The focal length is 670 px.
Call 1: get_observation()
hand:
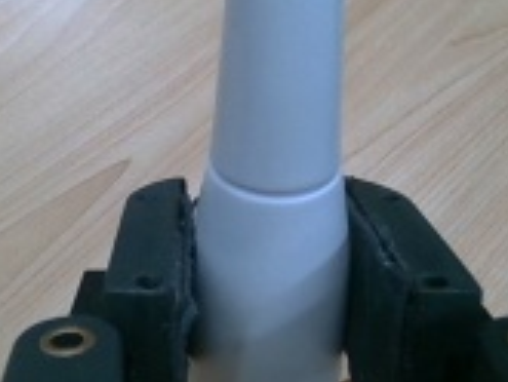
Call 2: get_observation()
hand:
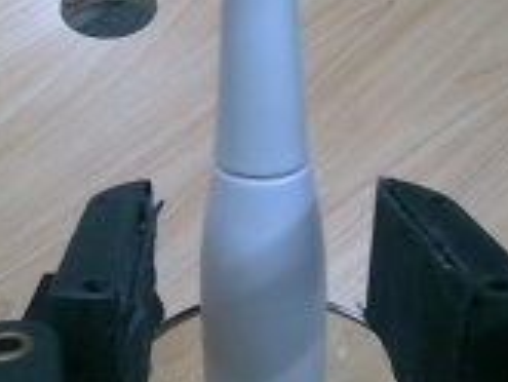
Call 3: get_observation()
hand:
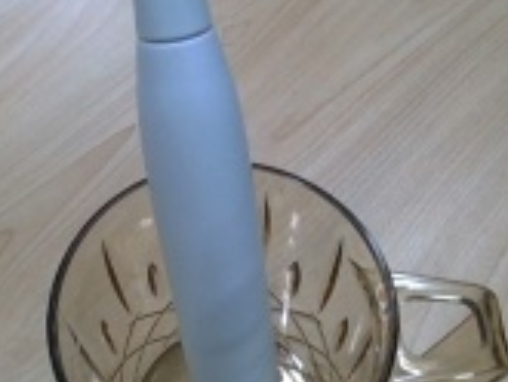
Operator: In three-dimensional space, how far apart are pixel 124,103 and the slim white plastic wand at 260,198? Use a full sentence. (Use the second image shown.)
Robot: Pixel 124,103 and the slim white plastic wand at 260,198 are 8.8 inches apart.
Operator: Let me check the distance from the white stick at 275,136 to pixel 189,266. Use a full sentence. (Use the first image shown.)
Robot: Measured in 3D, the distance from the white stick at 275,136 to pixel 189,266 is 0.8 inches.
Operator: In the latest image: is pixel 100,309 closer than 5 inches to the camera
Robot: no
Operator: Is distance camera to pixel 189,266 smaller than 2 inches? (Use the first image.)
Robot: no
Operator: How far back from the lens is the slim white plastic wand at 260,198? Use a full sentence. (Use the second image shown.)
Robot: The slim white plastic wand at 260,198 lies at roughly 3.5 inches from the camera.
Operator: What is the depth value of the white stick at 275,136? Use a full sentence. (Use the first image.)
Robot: The camera depth at the white stick at 275,136 is 3.4 inches.
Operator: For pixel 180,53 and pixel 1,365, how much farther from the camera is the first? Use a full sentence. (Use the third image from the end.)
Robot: The depth gap between pixel 1,365 and the farther pixel 180,53 is 3.2 inches.
